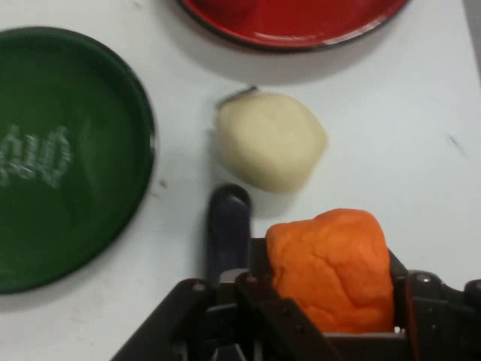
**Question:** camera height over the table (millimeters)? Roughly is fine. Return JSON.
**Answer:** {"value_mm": 364}

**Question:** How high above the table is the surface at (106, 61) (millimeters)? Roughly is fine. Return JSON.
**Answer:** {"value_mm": 27}

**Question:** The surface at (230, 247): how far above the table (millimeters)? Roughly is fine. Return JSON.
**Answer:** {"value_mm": 39}

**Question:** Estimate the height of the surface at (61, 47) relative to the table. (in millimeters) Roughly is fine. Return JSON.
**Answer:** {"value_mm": 21}

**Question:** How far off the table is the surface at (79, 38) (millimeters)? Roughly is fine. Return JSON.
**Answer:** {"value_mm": 30}

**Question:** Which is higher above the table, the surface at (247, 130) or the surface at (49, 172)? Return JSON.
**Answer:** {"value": "surface at (247, 130)"}

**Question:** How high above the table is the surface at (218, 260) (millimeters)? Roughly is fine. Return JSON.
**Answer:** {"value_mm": 38}

